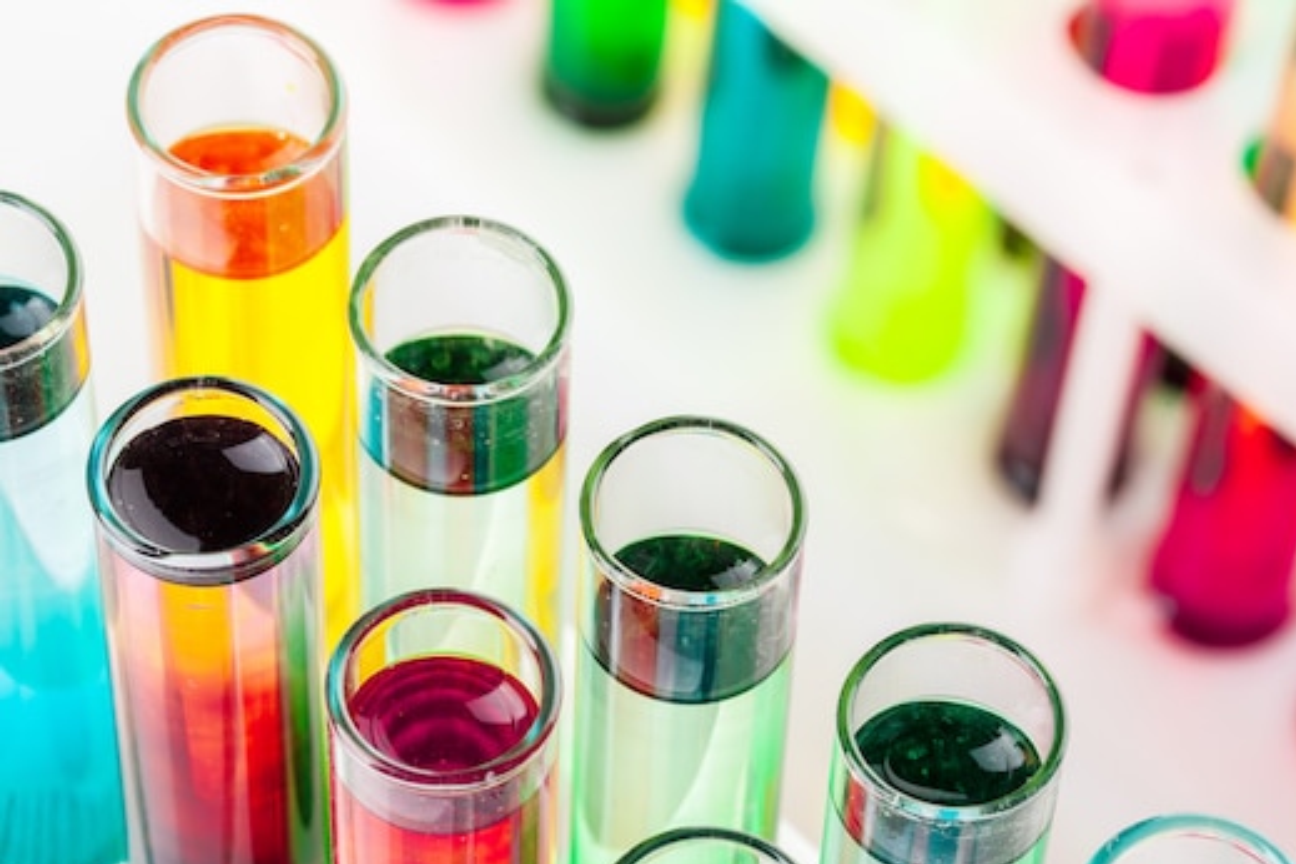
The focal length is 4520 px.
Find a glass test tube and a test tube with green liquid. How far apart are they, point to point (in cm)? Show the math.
Glass test tube: pixel (255, 240), depth ≈ 32.0 cm
Test tube with green liquid: pixel (910, 265), depth ≈ 42.6 cm
Difference across the image ≈ 5.0 cm
Depth difference = 42.6 − 32.0 = 10.6 cm
Straight-line distance = √(difference across the image² + depth difference²) = √(5.0² + 10.6²) = 11.7 cm
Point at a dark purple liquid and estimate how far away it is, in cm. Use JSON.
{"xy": [203, 483], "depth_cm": 30.5}
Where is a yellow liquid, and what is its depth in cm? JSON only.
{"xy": [278, 363], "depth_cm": 32.8}
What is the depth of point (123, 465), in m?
0.305
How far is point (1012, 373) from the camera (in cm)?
42.8
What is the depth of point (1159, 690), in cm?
41.7
